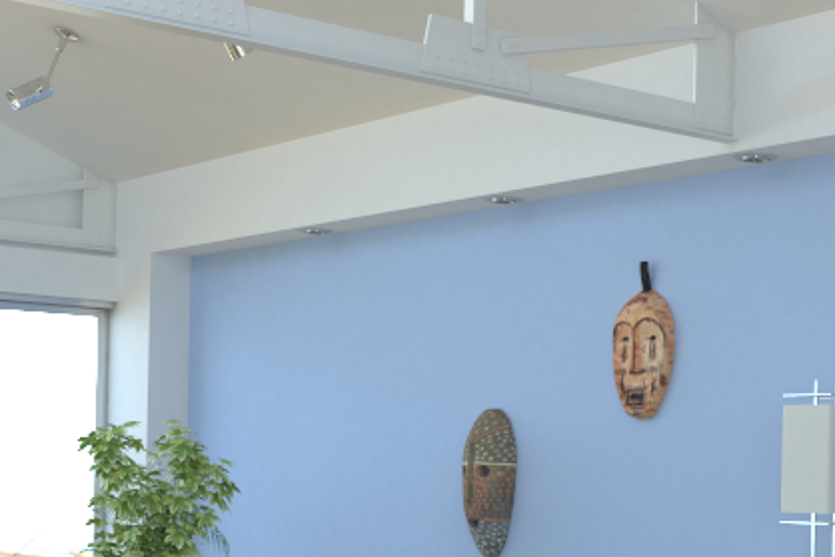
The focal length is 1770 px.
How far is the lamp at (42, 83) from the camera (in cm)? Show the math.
Opposite edges: (72, 30), (13, 110)
Physical span ≈ 37.5 cm
Apparent span = √((72 − 13)² + (110 − 30)²) = 99 px
Distance = focal length × physical span / apparent span = 1770 × 37.5 / 99 = 670.5 cm
